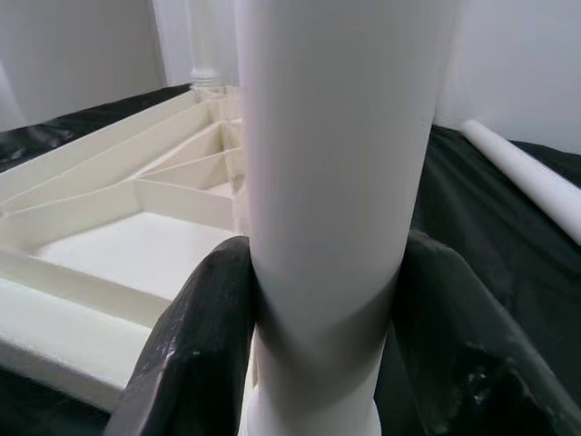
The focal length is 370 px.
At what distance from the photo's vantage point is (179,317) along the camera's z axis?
61 millimetres

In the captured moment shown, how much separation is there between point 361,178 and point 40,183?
0.36m

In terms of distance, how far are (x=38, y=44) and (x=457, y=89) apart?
2.758 ft

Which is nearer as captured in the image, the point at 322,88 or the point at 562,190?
the point at 322,88

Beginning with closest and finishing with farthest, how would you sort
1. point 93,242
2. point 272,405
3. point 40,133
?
point 272,405 → point 93,242 → point 40,133

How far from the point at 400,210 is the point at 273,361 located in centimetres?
4.4

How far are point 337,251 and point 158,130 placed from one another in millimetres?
450

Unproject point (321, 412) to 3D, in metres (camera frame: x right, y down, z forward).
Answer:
(0.007, 0.047, 0.084)

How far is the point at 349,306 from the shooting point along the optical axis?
7.0 cm

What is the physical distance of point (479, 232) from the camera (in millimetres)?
318

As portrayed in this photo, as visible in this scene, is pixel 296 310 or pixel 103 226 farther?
pixel 103 226

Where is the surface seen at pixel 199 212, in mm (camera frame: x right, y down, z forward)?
(-82, 1, 329)

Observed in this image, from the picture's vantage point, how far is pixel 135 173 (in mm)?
393

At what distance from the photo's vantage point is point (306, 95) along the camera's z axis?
57mm

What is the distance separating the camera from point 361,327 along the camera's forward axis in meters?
0.07

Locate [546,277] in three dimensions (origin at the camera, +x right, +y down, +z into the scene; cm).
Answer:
(19.1, 5.0, 27.0)

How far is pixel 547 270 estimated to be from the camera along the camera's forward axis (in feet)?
0.91

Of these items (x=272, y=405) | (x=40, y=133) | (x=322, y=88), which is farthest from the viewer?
(x=40, y=133)

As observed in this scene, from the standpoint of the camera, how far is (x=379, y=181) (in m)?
0.06

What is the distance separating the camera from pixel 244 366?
2.61 inches

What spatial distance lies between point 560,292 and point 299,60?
0.940 ft

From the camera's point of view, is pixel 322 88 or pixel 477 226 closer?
pixel 322 88

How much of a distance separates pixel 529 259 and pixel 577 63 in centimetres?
25.4
